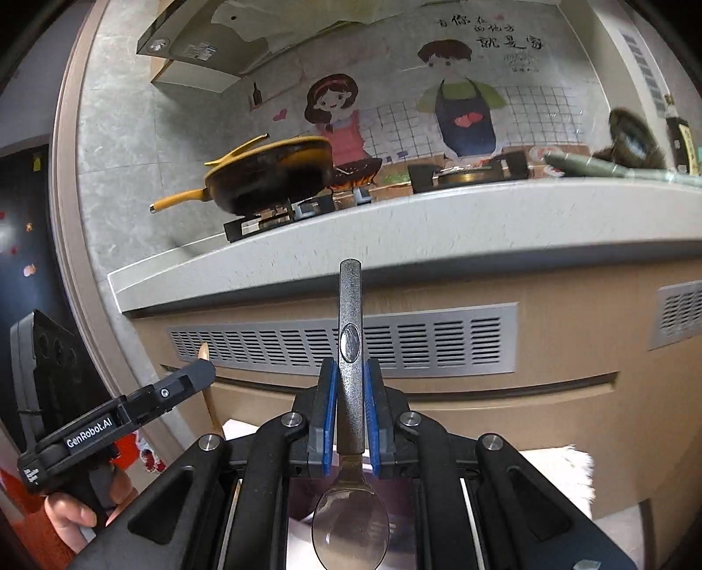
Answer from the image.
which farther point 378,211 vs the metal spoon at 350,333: Point 378,211.
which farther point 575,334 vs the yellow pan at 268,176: The yellow pan at 268,176.
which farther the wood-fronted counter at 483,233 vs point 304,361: Point 304,361.
